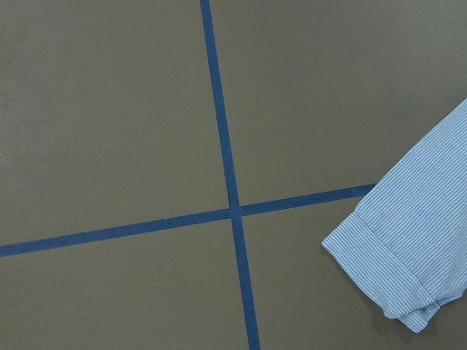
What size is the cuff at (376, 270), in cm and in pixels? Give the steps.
Physical size ≈ 11.6 cm
Endpoints: (336, 227), (427, 325)
Apparent size = sqrt((427 - 336)^2 + (325 - 227)^2) = 134 px
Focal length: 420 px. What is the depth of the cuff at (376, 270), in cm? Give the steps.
Depth = focal length * physical size / apparent size = 420 * 11.6 / 134 = 36.4 cm
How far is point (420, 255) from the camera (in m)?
0.39
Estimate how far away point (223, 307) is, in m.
0.38
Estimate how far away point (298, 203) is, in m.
0.40
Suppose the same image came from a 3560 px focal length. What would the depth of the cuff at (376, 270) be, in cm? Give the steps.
Depth = focal length * physical size / apparent size = 3560 * 11.6 / 134 = 308.2 cm
